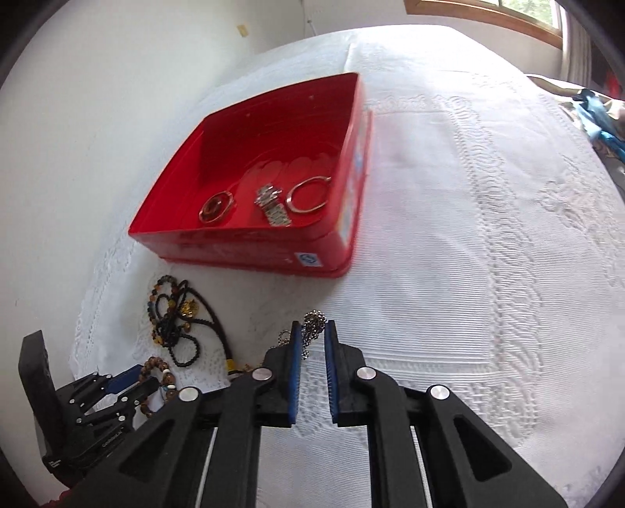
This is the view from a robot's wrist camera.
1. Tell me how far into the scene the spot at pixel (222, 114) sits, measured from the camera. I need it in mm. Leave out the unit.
293
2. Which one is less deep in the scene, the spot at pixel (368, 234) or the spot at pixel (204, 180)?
spot at pixel (368, 234)
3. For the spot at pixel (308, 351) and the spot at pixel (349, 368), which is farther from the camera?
spot at pixel (308, 351)
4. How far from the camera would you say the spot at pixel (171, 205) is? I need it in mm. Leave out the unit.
281
